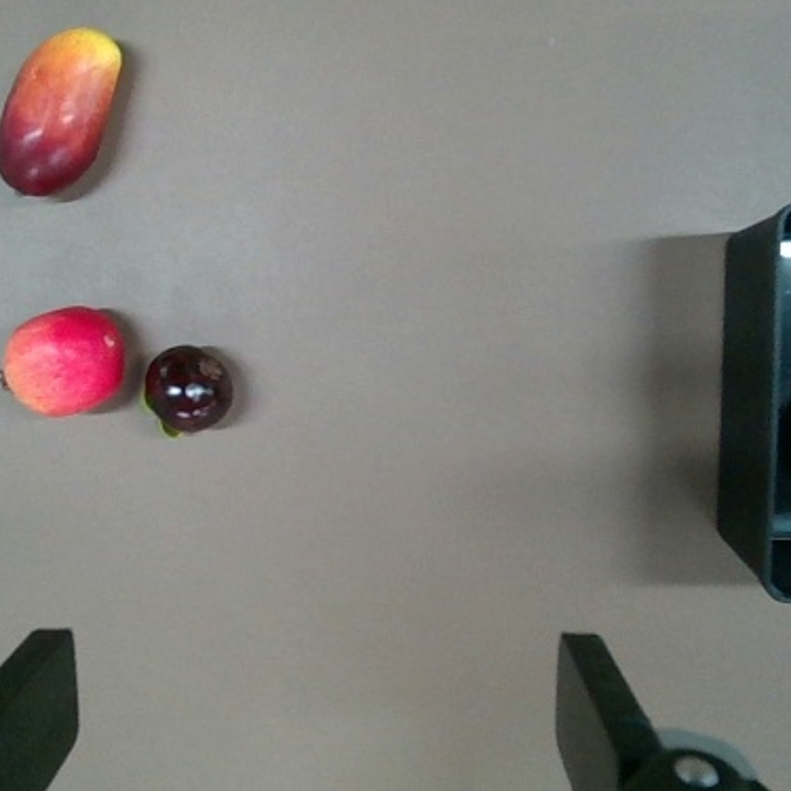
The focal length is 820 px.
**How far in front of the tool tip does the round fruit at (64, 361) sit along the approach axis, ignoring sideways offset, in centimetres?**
37.9

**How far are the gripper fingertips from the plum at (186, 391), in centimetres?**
40.4

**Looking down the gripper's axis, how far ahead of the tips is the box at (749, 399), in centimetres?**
36.2

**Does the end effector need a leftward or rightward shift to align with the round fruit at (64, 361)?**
left

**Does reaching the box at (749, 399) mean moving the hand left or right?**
right

